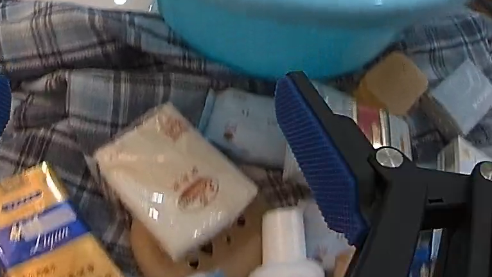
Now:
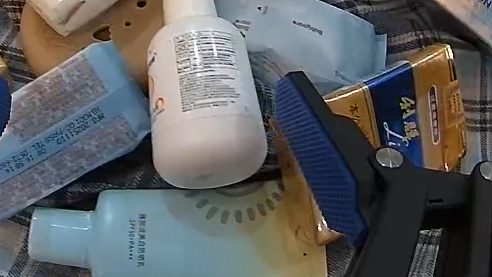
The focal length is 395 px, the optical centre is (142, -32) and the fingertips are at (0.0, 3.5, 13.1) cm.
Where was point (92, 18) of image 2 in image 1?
[201, 245]
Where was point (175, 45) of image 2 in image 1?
out of view
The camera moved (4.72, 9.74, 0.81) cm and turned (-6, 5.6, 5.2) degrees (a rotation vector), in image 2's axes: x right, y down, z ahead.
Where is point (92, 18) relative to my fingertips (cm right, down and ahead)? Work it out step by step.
In image 1: (201, 245)
Lens distortion: too large to triangulate
Estimated depth: about 17.1 cm
Right of the camera = (x - centre x) * depth / focal length = (92 - 142) * 17.1 / 395 = -2.2 cm
Down from the camera = (y - centre y) * depth / focal length = (18 - (-32)) * 17.1 / 395 = 2.2 cm
From the fingertips = (right, down, depth) - fingertips = (-2.2, 2.2, 17.1) - (0.0, 3.5, 13.1) = (-2.2, -1.3, 4.0) cm
Is that point where the fingertips would close? no
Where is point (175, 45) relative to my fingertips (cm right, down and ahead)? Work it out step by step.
In image 1: out of view, so can't triangulate
Estimated depth: about 13.7 cm
Right of the camera = (x - centre x) * depth / focal length = (175 - 142) * 13.7 / 395 = 1.1 cm
Down from the camera = (y - centre y) * depth / focal length = (45 - (-32)) * 13.7 / 395 = 2.7 cm
From the fingertips = (right, down, depth) - fingertips = (1.1, 2.7, 13.7) - (0.0, 3.5, 13.1) = (1.1, -0.8, 0.6) cm
Is that point where the fingertips would close? maybe
